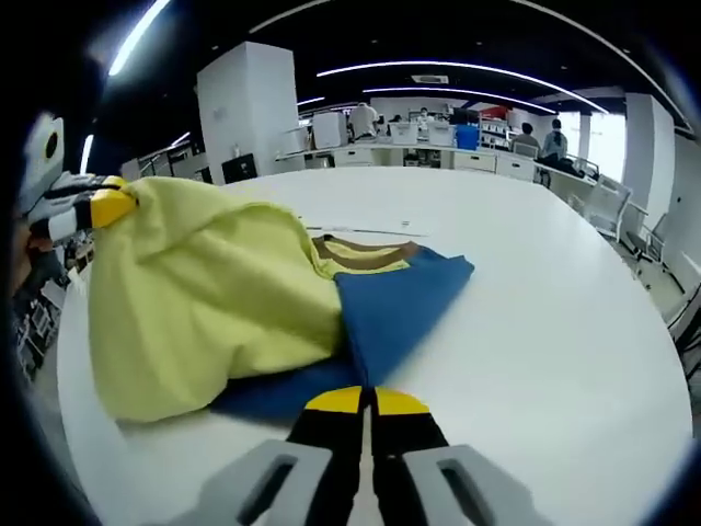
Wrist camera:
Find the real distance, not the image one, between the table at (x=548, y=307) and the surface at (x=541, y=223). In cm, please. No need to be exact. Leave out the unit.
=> 28
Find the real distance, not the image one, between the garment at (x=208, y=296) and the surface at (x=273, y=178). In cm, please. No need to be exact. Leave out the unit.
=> 96
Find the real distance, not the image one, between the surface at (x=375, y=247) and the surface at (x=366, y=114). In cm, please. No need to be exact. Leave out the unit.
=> 419
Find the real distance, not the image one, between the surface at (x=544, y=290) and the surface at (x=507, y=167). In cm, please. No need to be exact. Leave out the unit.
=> 204
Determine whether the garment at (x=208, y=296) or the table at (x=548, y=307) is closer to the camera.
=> garment
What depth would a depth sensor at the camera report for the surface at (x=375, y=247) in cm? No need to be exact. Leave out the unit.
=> 30
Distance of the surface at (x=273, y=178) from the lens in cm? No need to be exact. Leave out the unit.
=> 91
